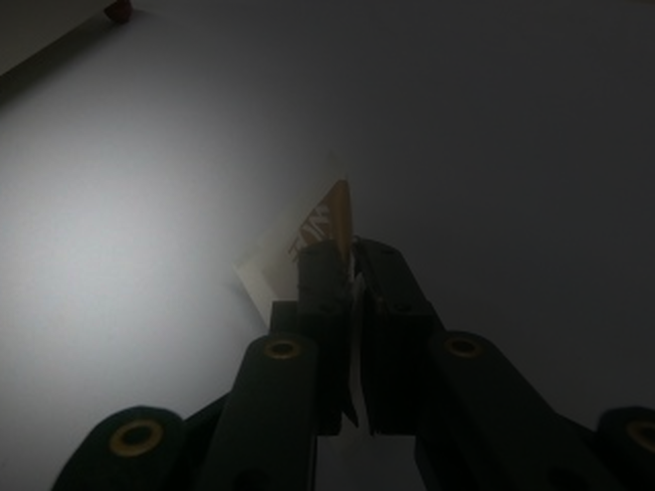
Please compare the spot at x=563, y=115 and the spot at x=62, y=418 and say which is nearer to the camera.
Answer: I'd say the spot at x=62, y=418.
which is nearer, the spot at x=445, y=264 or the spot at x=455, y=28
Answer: The spot at x=445, y=264 is closest.
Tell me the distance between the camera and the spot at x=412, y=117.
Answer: Maybe 8.0 in.
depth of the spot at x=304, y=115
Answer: Around 8.1 in.
